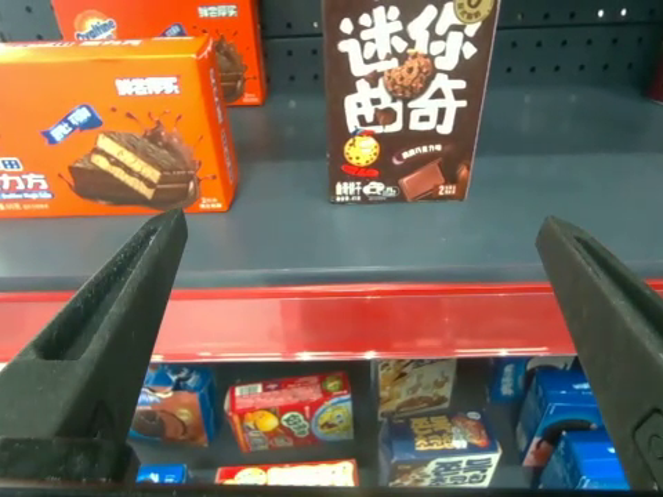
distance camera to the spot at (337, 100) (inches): 10
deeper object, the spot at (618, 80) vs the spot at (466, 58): spot at (618, 80)
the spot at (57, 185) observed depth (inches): 11
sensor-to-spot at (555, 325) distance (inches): 10
